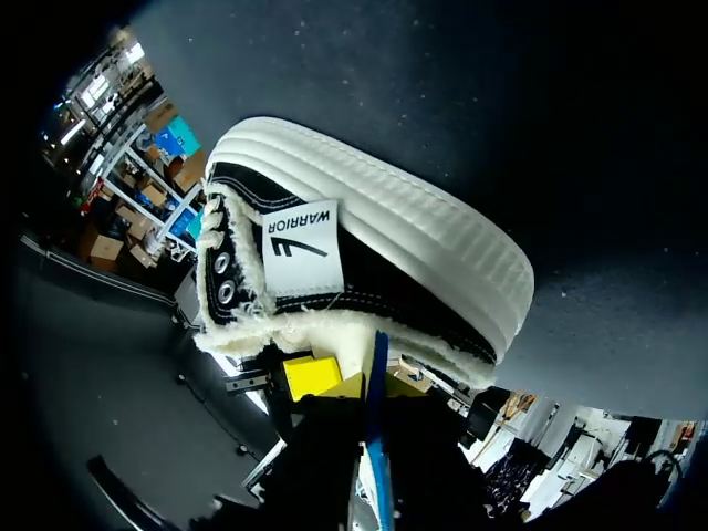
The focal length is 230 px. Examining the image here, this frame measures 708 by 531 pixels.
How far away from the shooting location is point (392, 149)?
7.9 centimetres

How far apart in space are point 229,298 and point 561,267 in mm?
137

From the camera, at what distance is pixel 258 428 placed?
2637mm

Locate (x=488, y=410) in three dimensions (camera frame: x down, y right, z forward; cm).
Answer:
(118.4, 109.7, 170.2)

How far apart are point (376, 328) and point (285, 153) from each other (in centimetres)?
9.2

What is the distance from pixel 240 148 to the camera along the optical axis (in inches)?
4.19

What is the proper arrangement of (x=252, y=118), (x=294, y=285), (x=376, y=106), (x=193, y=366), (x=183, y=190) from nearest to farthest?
(x=376, y=106) < (x=294, y=285) < (x=252, y=118) < (x=183, y=190) < (x=193, y=366)

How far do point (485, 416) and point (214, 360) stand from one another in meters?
3.642

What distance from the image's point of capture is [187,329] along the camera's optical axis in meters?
2.830

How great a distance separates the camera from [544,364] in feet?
0.430

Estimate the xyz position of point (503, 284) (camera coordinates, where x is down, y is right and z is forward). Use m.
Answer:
(0.001, 0.048, 0.073)

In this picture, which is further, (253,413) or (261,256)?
(253,413)

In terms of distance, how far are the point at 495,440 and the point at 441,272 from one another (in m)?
2.804

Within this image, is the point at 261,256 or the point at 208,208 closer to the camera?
the point at 261,256

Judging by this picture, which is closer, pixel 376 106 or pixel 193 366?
pixel 376 106

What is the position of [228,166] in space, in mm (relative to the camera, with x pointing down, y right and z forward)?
(-73, -88, 113)

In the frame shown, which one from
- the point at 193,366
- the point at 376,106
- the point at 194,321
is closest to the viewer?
the point at 376,106

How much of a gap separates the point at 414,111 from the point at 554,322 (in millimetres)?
114

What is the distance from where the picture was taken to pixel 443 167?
0.234ft

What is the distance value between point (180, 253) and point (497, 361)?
349.0 cm

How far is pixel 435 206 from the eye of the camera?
0.080 meters

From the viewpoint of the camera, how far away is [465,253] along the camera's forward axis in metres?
0.074

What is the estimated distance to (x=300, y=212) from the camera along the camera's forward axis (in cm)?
8.5
